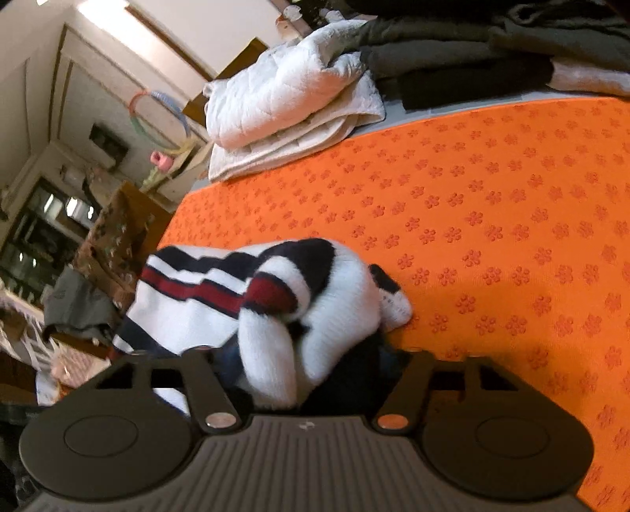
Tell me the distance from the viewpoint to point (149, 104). 232 cm.
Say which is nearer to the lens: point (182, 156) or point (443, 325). Point (443, 325), by the look of it.
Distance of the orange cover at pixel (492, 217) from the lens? Looks like 16 cm.
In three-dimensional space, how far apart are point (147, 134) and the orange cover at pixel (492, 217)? I'd say 359 cm.
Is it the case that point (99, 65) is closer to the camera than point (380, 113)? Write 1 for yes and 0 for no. 0
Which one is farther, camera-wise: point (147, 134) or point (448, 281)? Point (147, 134) is further away.
